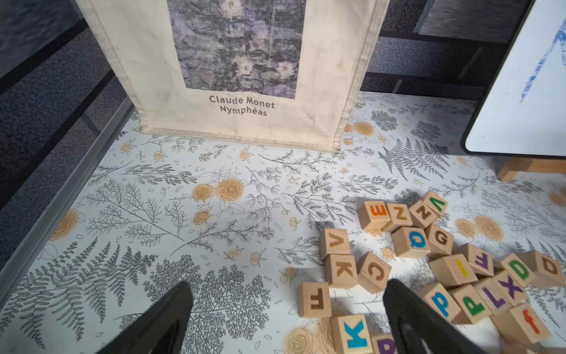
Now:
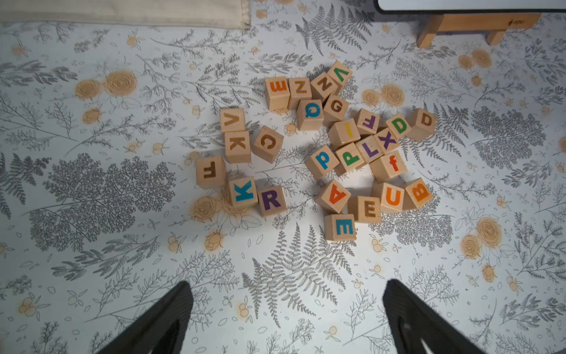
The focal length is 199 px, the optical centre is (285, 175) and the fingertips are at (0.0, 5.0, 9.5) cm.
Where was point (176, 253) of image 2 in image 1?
out of view
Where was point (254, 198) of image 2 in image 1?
[368, 347]
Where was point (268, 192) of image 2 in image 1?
[384, 341]
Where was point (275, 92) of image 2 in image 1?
[376, 216]
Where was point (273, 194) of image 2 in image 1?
[390, 345]
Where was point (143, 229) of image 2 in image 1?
out of view
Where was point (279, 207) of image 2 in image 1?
out of view
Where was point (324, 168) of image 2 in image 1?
[445, 315]
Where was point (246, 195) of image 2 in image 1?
[359, 341]
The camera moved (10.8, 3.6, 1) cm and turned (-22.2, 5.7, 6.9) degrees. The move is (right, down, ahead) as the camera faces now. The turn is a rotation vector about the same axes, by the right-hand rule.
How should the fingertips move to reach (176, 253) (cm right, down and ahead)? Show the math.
In image 1: out of view, so can't triangulate
Depth ≈ 23.5 cm
Right of the camera ≈ -12.9 cm
Down from the camera ≈ 8.6 cm
From the fingertips = (right, down, depth) - fingertips = (-12.9, 8.6, 23.5) - (0.0, 5.0, 9.5) = (-12.9, 3.6, 14.0) cm
Between the fingers? no
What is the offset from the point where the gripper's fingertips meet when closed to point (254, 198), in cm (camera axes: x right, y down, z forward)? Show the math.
In image 1: (368, 347)
Lens distortion: small
Corrected for the turn = (368, 347) rotated by (22.2, -5.7, -6.9) degrees = (344, 232)
Disparity in x = 344 - 254 = 90 px
Pixels from centre = 344 - 285 = 59 px
Depth = (focal length * move right - pixels from centre * move ahead) / disparity = (199 * 10.8 - 59 * 1) / 90 = (2149.2 - 59) / 90 = 2090.2 / 90 = 23.2 cm
Right of the camera ≈ -3.6 cm
Down from the camera ≈ 2.5 cm
From the fingertips = (right, down, depth) - fingertips = (-3.6, 2.5, 23.2) - (0.0, 5.0, 9.5) = (-3.6, -2.5, 13.7) cm
Between the fingers? no
